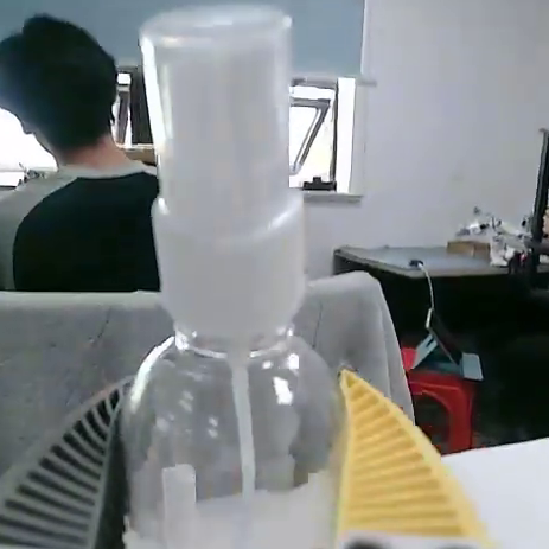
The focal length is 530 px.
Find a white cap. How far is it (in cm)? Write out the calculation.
Position in the image: (228, 214)
Opposite edges: (159, 177), (288, 168)
Apparent span = sqrt((288 - 159)^2 + (177 - 168)^2) = 129 px
True span ≈ 2.0 cm
Distance from the camera = focal length * true span / apparent span = 530 * 2.0 / 129 = 8.2 cm
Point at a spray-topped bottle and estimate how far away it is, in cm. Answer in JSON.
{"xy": [232, 419], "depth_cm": 9.3}
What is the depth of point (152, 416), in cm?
9.8
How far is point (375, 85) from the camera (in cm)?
291.7
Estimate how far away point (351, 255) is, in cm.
274.7
